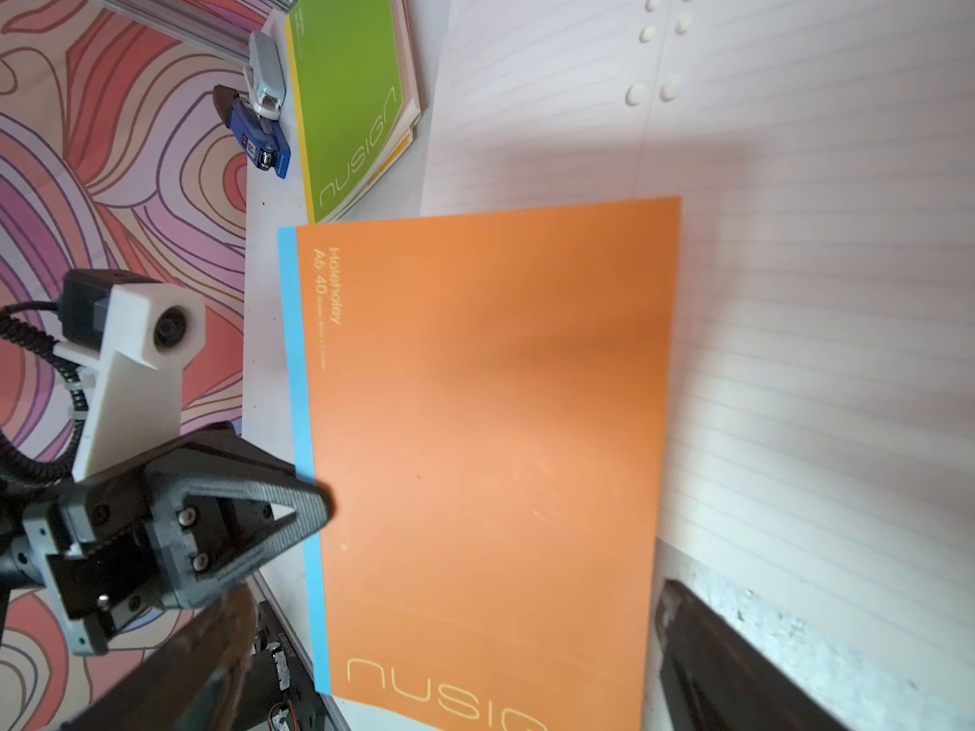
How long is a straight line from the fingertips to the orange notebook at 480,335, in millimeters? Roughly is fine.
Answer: 92 mm
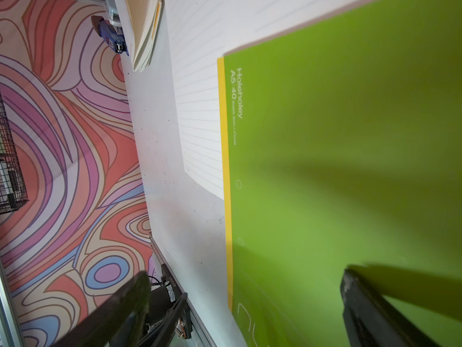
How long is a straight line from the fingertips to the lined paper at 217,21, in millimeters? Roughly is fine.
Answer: 164 mm
